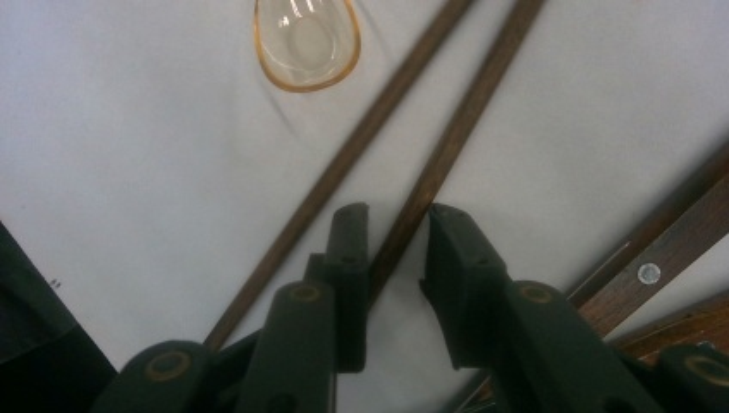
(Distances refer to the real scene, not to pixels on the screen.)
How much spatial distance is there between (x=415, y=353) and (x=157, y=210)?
0.291 ft

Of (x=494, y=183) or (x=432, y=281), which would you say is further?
(x=494, y=183)

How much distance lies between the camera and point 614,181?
0.353ft

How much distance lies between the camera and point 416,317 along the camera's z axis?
0.113 m

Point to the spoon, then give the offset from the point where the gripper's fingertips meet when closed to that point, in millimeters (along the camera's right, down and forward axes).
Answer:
[306, 42], offset (-25, -53, -6)

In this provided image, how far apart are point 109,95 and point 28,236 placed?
0.050m

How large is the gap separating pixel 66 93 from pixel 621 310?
0.170 meters

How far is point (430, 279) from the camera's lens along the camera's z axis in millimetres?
92

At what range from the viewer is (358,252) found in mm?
75

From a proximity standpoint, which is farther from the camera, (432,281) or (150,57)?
(150,57)

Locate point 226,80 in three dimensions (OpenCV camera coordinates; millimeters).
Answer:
(-40, -36, 107)

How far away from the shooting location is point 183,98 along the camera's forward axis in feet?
0.355

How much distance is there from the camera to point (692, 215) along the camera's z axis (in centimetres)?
10.1

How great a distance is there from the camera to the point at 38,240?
113mm

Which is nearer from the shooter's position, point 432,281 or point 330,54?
point 432,281

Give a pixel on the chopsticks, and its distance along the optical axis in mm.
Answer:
(447, 155), 108 mm

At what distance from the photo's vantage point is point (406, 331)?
11.3cm

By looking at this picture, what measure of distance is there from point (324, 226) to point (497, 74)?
0.066 meters

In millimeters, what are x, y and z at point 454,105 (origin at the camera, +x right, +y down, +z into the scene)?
(26, -29, 107)
